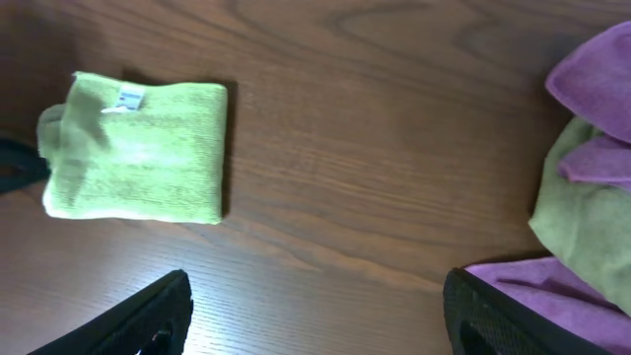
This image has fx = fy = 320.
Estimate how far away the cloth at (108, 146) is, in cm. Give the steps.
Physical size ≈ 15.4 cm
Edges: (39, 143), (223, 152)
Apparent size = sqrt((223 - 39)^2 + (152 - 143)^2) = 184 px
Distance = focal length * physical size / apparent size = 320 * 15.4 / 184 = 26.8 cm
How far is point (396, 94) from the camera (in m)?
0.319
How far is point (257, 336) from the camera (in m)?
0.301
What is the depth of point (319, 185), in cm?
31.2
